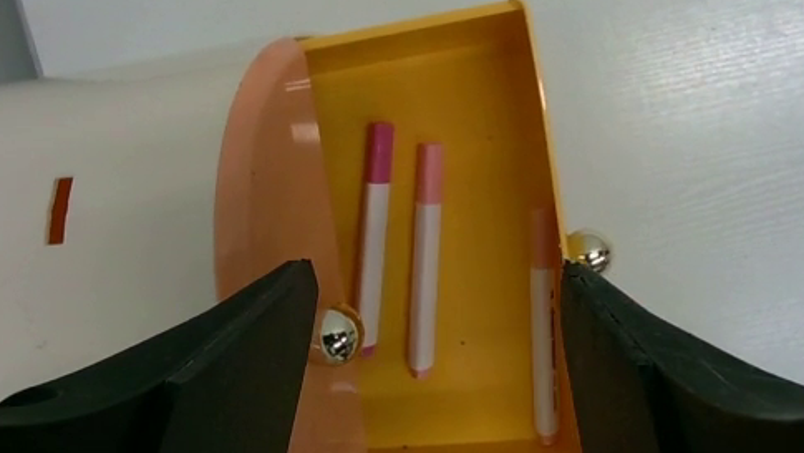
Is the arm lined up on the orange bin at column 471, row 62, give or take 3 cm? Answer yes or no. No.
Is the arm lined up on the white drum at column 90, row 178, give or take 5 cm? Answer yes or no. No.
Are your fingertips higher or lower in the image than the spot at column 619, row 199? Lower.
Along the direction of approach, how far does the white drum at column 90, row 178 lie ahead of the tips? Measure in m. ~0.055 m.
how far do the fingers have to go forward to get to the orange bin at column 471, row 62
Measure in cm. ~17.0 cm.
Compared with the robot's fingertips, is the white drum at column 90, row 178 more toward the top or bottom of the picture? Top.
